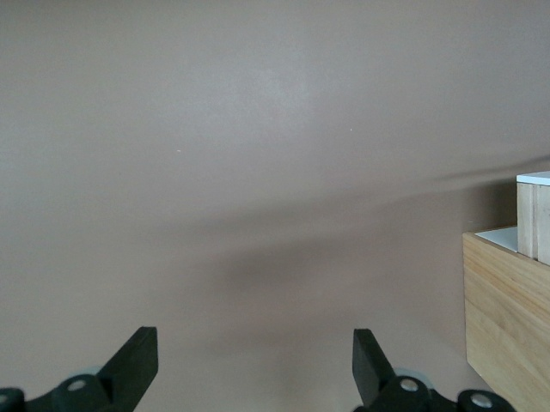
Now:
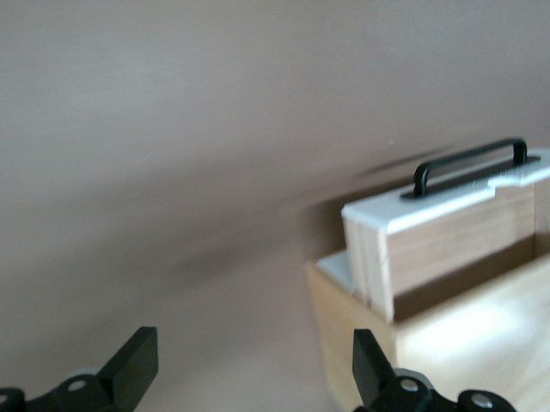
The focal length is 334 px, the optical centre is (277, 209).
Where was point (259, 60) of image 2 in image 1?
[452, 55]
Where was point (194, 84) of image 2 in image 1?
[399, 72]
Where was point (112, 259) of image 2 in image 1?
[318, 196]
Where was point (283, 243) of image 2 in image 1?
[447, 210]
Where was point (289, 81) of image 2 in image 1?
[474, 72]
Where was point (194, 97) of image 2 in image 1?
[397, 82]
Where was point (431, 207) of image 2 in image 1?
out of view
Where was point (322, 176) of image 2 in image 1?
[492, 156]
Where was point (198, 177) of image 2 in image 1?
[389, 143]
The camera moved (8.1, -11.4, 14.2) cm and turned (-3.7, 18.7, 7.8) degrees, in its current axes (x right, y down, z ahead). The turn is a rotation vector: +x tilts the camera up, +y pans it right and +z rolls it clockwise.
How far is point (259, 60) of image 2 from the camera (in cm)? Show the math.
In image 1: (452, 55)
Lens distortion: small
With the camera's turn undone = (452, 55) rotated by (3.7, -18.7, -7.8) degrees = (312, 31)
Shift in x = 312 - 259 = 53 px
Pixels from centre = 312 - 277 = 35 px
Depth = (focal length * move right - pixels from centre * move ahead) / shift = (334 * 8.1 - 35 * 14.2) / 53 = (2705.4 - 497) / 53 = 2208.4 / 53 = 41.7 cm
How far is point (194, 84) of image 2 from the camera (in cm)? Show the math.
In image 1: (399, 72)
Lens distortion: small
With the camera's turn undone = (399, 72) rotated by (3.7, -18.7, -7.8) degrees = (267, 46)
Shift in x = 267 - 194 = 73 px
Pixels from centre = 267 - 277 = -10 px
Depth = (focal length * move right - pixels from centre * move ahead) / shift = (334 * 8.1 - (-10) * 14.2) / 73 = (2705.4 - (-142)) / 73 = 2847.4 / 73 = 39.0 cm
